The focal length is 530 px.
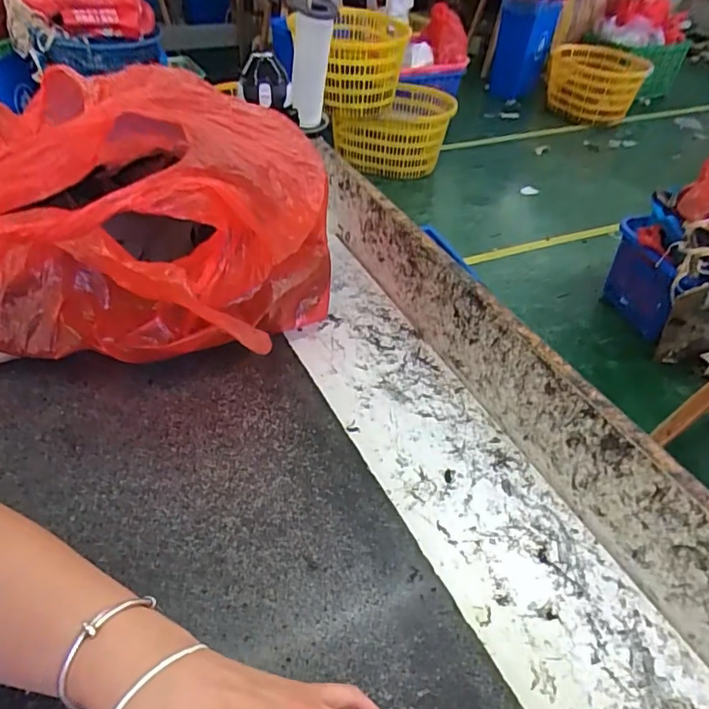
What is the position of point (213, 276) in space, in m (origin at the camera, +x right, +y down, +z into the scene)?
(-0.128, -0.066, 0.492)

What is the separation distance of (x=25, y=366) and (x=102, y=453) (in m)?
0.157

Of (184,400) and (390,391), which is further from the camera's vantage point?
(390,391)

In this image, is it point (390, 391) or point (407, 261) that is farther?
point (407, 261)

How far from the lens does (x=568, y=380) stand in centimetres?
44.5

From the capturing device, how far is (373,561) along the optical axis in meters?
0.383

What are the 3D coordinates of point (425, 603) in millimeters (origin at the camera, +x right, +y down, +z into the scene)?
(51, 181, 360)

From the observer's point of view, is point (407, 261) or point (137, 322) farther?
point (407, 261)

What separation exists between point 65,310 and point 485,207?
234.3 centimetres

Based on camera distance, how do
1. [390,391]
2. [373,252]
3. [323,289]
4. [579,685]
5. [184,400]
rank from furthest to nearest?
[373,252], [323,289], [390,391], [184,400], [579,685]

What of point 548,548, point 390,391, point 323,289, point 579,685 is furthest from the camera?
point 323,289

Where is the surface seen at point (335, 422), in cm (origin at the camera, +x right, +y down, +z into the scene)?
(-1.9, 6.6, 48.8)

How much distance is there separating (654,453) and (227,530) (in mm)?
325

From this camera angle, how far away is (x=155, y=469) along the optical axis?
1.430ft

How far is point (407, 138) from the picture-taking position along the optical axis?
2.541 metres

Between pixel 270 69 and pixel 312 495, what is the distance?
0.569 metres

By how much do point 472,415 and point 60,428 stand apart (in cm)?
39.0

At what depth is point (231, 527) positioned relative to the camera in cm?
39.7

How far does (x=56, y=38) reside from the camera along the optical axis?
7.078 feet

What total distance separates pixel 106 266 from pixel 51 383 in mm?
157

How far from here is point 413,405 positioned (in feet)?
1.785

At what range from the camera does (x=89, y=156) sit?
0.420 meters

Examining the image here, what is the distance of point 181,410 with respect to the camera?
489 mm
